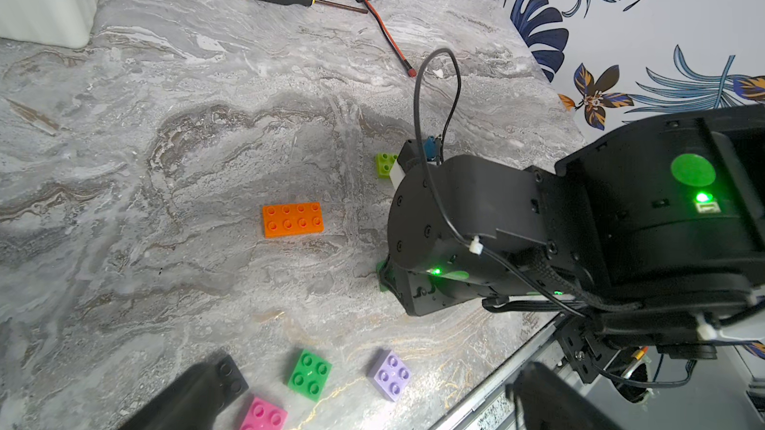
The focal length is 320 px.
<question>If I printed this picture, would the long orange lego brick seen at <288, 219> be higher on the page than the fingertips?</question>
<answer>Yes.</answer>
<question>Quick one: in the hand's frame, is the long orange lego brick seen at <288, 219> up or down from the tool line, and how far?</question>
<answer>9 cm down.</answer>
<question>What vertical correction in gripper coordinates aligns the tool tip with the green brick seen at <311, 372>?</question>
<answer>18 cm down.</answer>
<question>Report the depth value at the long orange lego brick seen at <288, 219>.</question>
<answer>35 cm.</answer>
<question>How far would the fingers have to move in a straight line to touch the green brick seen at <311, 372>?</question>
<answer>23 cm.</answer>
